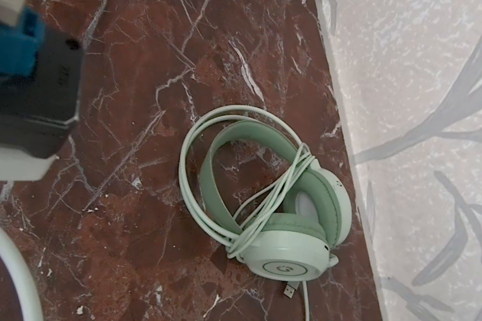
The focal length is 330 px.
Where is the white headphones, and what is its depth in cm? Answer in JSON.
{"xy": [285, 242], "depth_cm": 35.0}
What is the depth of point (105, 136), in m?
0.36
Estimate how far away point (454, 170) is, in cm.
48.9
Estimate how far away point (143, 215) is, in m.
0.36
